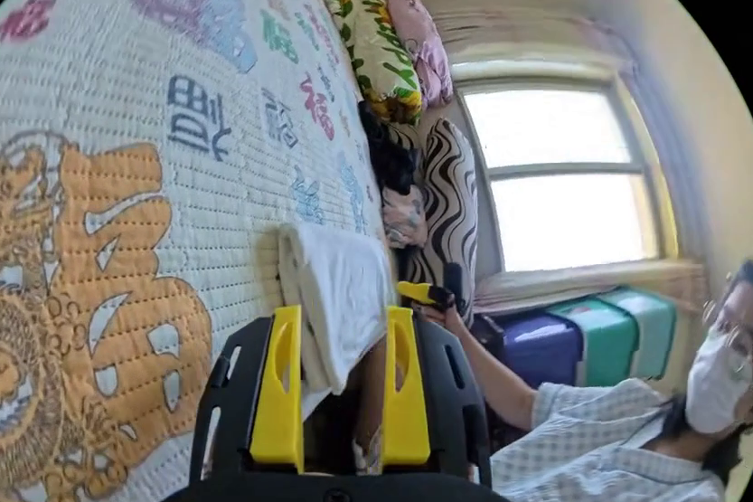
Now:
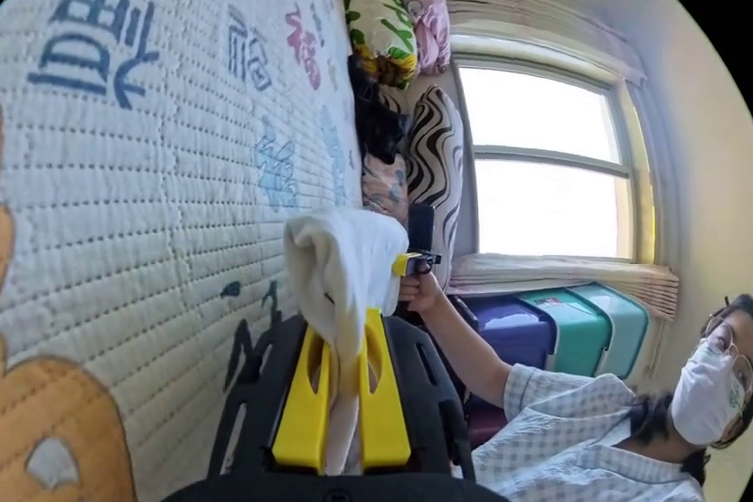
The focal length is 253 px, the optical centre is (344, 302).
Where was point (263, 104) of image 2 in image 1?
[294, 156]
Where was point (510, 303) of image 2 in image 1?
[539, 316]
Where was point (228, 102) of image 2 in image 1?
[272, 157]
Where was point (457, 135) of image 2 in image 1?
[468, 160]
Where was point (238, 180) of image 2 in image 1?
[282, 207]
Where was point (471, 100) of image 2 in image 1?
[479, 125]
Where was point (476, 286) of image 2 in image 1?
[505, 303]
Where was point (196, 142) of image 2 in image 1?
[257, 183]
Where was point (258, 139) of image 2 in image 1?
[293, 181]
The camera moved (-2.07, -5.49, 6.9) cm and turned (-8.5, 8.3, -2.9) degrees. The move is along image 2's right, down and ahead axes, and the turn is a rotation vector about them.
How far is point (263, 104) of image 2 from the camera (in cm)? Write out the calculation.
Match in image 1: (294, 156)
Lens distortion: too large to triangulate
Depth by eye ≈ 16.0 cm
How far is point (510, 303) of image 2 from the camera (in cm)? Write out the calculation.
Match in image 1: (539, 316)
Lens distortion: too large to triangulate
Depth by eye ≈ 108.7 cm
